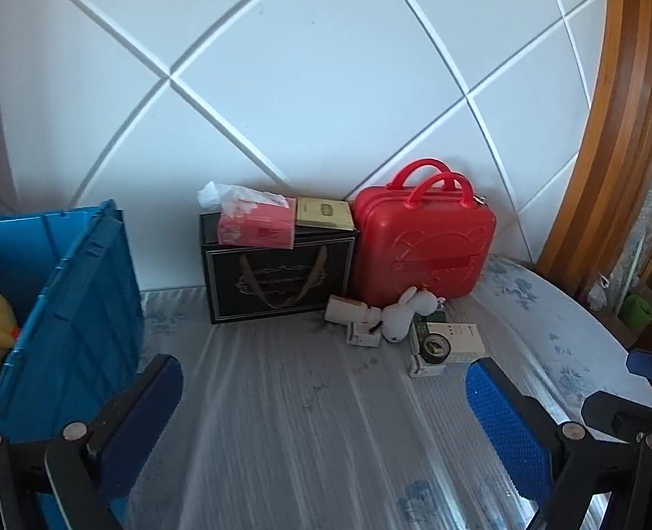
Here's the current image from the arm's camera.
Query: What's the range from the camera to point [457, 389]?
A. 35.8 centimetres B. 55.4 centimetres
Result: B. 55.4 centimetres
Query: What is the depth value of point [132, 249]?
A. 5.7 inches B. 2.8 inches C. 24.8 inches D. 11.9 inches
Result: C. 24.8 inches
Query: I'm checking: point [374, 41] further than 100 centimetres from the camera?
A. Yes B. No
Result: B. No
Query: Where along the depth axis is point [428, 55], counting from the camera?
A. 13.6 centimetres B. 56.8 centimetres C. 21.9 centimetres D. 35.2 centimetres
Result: B. 56.8 centimetres
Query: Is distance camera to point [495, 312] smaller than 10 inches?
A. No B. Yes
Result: A. No
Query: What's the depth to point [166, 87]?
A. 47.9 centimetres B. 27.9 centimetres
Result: A. 47.9 centimetres
